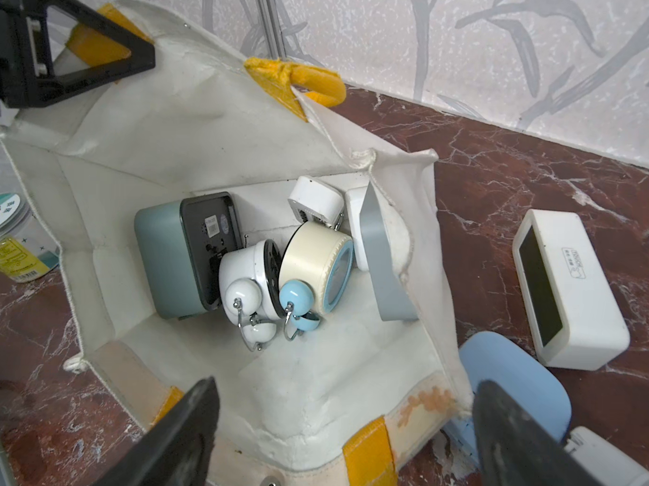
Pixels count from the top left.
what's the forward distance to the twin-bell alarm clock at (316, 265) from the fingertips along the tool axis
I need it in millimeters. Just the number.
190
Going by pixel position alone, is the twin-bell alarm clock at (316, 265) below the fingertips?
no
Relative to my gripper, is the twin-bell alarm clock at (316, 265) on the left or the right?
left
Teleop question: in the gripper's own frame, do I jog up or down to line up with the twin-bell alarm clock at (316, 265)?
down
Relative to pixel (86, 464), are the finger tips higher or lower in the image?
higher
